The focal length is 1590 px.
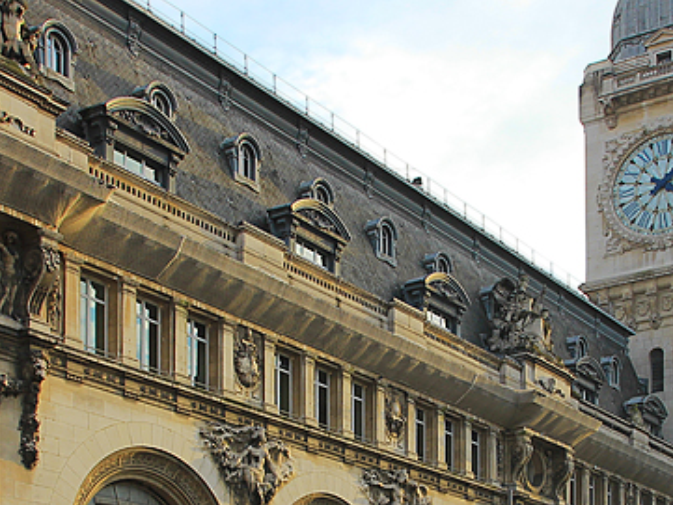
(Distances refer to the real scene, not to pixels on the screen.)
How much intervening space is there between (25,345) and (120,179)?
574 cm

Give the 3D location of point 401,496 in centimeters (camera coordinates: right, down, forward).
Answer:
(215, 803, 5182)

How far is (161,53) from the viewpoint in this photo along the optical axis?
4800 cm

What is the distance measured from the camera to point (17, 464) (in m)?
36.8

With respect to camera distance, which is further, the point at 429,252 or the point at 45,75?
the point at 429,252

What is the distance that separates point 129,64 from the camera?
1820 inches

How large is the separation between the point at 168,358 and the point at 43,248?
6271mm

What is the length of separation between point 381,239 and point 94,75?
1629 cm

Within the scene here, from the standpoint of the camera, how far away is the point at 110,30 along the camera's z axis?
45994 millimetres

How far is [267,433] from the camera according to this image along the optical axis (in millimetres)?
45686

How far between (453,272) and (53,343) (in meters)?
27.3

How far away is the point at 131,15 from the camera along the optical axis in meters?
46.8

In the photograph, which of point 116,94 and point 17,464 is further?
point 116,94

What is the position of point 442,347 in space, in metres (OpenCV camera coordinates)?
(3.70, 3.31, 55.06)

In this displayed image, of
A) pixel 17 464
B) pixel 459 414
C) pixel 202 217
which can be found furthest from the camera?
pixel 459 414

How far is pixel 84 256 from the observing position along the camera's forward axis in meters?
40.1

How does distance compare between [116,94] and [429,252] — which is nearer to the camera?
[116,94]

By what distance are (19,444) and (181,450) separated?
625 centimetres

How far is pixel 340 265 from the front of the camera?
53239mm

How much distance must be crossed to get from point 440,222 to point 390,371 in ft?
41.6

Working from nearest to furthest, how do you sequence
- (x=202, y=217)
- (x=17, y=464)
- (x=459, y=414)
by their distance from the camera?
(x=17, y=464) < (x=202, y=217) < (x=459, y=414)

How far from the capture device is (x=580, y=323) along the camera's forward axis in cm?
7706

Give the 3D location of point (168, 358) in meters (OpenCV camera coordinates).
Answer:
(-4.51, 2.86, 42.64)
